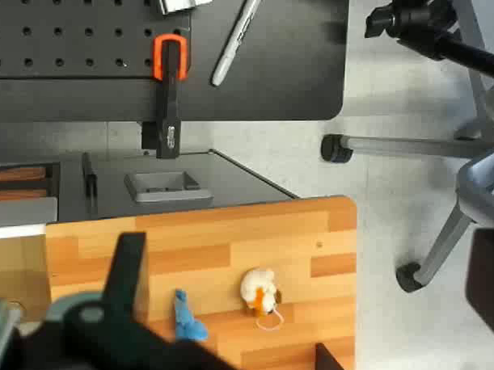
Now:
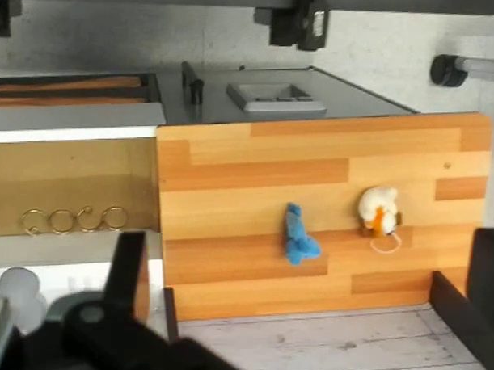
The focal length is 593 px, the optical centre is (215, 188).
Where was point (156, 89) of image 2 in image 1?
[57, 181]
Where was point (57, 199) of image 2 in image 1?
out of view
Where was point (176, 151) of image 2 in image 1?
[65, 247]
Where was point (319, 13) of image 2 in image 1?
[171, 128]
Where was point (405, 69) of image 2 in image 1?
[298, 148]
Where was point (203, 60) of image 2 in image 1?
[108, 147]
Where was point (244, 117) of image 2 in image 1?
[134, 208]
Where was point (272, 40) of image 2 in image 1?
[142, 146]
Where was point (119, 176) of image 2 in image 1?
[15, 271]
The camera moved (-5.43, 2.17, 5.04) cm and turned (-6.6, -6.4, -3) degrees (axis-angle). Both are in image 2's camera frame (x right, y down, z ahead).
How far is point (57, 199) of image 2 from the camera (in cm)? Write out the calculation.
Same point in image 1: out of view, so can't triangulate
Depth ≈ 76.5 cm
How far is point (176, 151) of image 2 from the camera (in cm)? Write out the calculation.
Same point in image 1: (65, 247)
Lens distortion: small
Without the rotation = (65, 247) rotated by (6.6, 6.4, 3) degrees = (133, 172)
Shift in x = 133 - 176 = -43 px
Pixels from centre = 133 - 215 = -82 px
Depth = (focal length · move right - pixels from centre · move ahead) / shift = (593 · (-5.43) - (-82) · 5.04) / (-43) = (-3219.99 - (-413.28)) / (-43) = -2806.71 / (-43) = 65.3 cm
